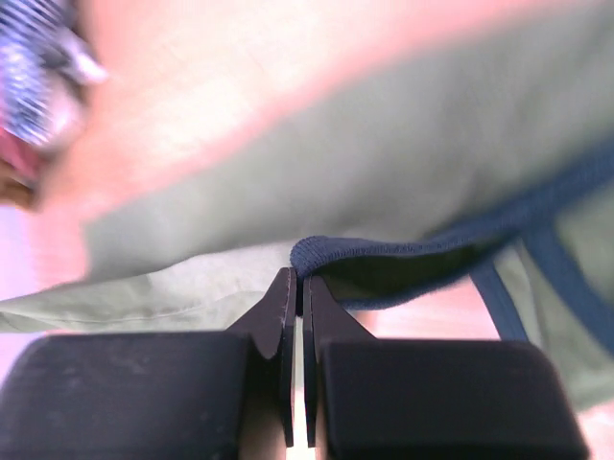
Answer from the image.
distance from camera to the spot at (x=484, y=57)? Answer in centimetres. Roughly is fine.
20 cm.
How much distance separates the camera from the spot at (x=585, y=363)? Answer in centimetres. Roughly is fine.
19 cm.
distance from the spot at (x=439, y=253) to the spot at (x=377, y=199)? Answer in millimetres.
64 mm.
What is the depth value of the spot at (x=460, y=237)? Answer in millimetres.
211 mm.
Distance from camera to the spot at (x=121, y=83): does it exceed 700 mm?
Nope.
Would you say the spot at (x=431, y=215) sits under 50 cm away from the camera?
Yep.
